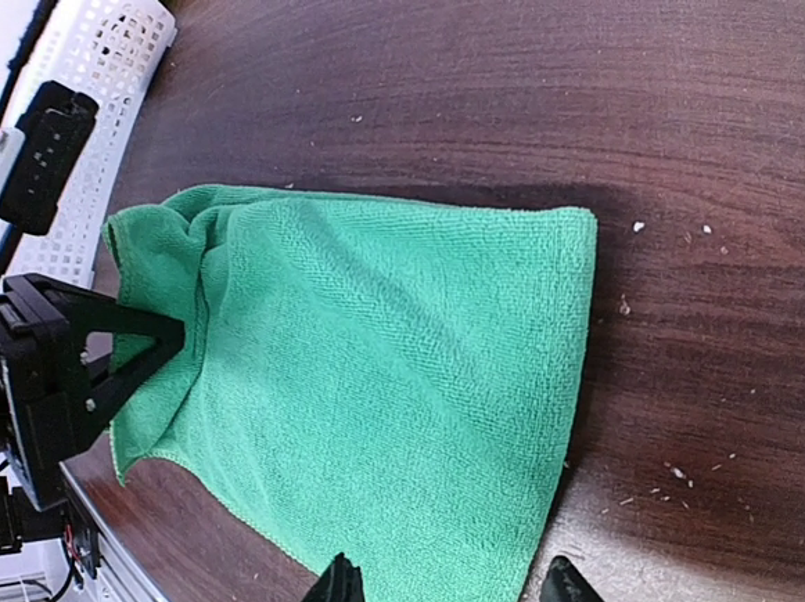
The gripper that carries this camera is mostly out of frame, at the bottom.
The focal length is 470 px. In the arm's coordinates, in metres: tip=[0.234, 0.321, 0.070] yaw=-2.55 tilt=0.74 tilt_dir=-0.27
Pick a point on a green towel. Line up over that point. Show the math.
Green towel: at (369, 390)
Where the gripper would land: (533, 521)
Error right in the picture: about -0.059 m
Error up in the picture: about 0.042 m
Picture right, in the arm's axes = (cos(yaw), sin(yaw)) = (cos(-2.55), sin(-2.55)) = (-0.830, -0.558)
Picture up, in the arm's axes = (-sin(yaw), cos(yaw)) = (0.558, -0.830)
Move = error right * picture right + error up * picture up = -0.059 * (-0.830, -0.558) + 0.042 * (0.558, -0.830) = (0.072, -0.002) m
Goal = tip + move = (0.234, 0.321) + (0.072, -0.002) = (0.306, 0.319) m
Distance to move = sqrt(0.072^2 + (-0.002)^2) = 0.072 m
Lined up before moving (within 0.02 m)? 0.072 >= 0.02, so no
